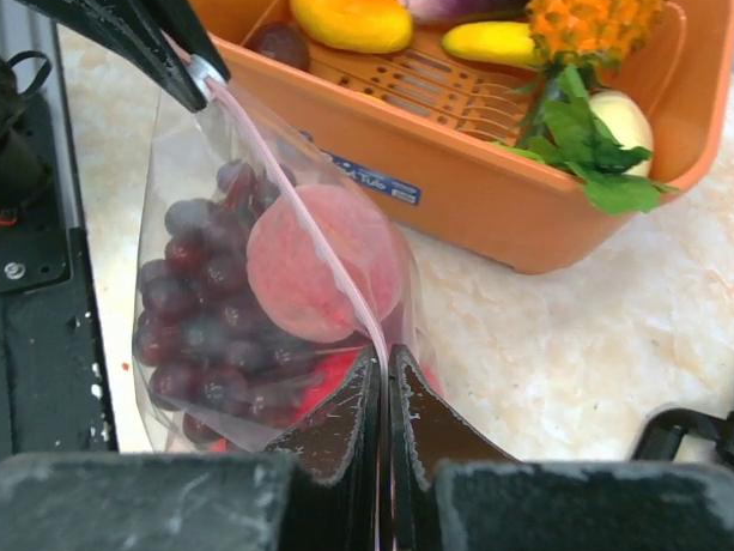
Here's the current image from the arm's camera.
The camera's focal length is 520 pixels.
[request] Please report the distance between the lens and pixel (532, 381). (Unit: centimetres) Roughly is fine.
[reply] 42 cm
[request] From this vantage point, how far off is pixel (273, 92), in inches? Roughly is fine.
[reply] 14 in
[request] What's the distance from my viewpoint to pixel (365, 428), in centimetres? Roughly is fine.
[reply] 9 cm
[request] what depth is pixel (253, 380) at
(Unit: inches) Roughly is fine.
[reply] 8 in
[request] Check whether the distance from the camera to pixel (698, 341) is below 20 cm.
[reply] no
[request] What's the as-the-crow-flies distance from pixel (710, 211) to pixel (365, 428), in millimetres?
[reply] 536 mm
